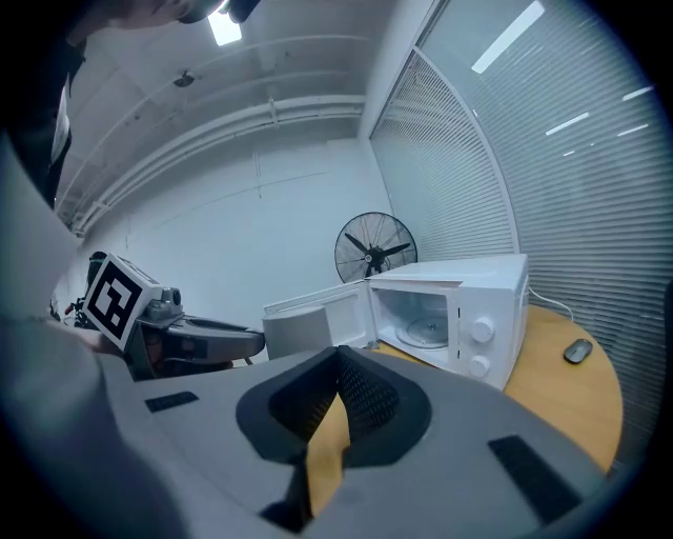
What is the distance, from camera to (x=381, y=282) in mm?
495

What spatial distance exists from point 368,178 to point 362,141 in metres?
0.492

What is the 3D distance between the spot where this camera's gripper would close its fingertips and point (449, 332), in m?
0.335

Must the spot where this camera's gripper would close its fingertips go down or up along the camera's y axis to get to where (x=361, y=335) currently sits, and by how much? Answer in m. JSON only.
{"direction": "down", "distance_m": 0.187}

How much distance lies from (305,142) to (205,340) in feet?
7.504

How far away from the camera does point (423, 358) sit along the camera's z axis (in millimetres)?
376

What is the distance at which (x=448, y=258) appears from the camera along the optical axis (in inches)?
38.08

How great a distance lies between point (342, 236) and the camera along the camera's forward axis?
4.801 ft

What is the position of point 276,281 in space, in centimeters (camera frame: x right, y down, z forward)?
(-66.1, 13.3, 164.2)

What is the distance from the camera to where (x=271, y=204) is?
1.639 meters

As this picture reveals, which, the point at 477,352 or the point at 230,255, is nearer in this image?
the point at 477,352

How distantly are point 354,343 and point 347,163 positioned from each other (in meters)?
1.925

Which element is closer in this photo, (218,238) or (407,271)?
(407,271)

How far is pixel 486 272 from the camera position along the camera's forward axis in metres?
0.259

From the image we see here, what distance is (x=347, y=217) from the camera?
1.692 metres

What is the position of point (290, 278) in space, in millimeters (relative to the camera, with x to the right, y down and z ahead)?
(-500, 99, 1656)

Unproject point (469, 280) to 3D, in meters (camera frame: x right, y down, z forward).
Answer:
(0.246, 0.021, 0.248)

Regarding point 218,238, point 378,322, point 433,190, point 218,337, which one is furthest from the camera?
point 218,238

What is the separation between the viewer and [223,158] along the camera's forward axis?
155.6cm

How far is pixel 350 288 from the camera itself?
21.06 inches

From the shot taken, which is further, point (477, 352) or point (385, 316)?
point (385, 316)

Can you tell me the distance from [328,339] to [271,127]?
6.954 feet

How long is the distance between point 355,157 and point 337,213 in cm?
78.9

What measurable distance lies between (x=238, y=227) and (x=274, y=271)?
66.3 centimetres

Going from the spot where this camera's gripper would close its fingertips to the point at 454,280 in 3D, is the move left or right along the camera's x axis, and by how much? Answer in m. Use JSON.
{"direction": "right", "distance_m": 0.239}

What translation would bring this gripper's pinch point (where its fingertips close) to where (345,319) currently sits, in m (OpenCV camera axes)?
(0.034, 0.122, 0.433)

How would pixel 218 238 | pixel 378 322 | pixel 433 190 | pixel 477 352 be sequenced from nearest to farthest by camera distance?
1. pixel 477 352
2. pixel 378 322
3. pixel 433 190
4. pixel 218 238
